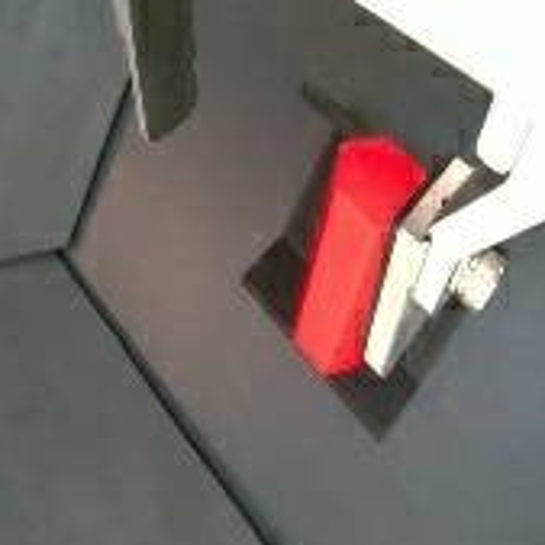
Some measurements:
Camera-to-pixel <133, 330> range (millimeters)? Answer in JSON. -> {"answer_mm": 431}
Camera-to-pixel <401, 424> range (millimeters)? Answer in JSON. -> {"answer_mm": 332}
Camera-to-pixel <8, 504> range (millimeters)? Answer in JSON. -> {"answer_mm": 368}
Camera-to-pixel <507, 472> range (millimeters)? Answer in JSON. -> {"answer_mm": 305}
